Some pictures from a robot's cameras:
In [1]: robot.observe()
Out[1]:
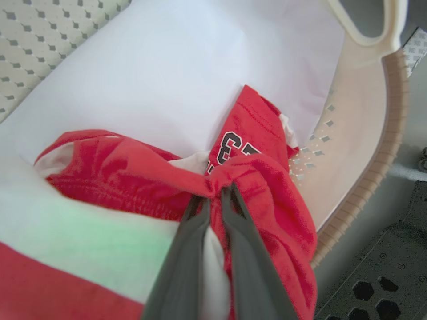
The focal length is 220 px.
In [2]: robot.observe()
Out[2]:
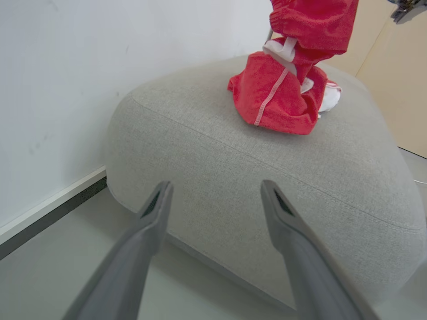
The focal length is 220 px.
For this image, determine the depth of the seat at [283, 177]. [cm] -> About 29.8 cm from the camera.
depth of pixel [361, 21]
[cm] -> Approximately 114.9 cm.
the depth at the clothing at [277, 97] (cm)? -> 31.1 cm.
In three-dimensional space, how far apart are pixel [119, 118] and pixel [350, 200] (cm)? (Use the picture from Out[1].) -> My estimate is 18.7 cm.
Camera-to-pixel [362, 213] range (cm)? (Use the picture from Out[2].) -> That's 27.6 cm.
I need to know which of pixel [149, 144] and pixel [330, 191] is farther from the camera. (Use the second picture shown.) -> It's pixel [149, 144].
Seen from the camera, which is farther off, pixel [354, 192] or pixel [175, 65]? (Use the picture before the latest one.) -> Pixel [175, 65] is the more distant one.
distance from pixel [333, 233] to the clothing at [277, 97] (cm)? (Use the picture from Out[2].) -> Approximately 20.0 cm.
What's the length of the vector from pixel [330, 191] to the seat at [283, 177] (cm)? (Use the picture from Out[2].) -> My estimate is 6.4 cm.
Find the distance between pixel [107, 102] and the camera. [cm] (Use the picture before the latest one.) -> About 19.0 cm.
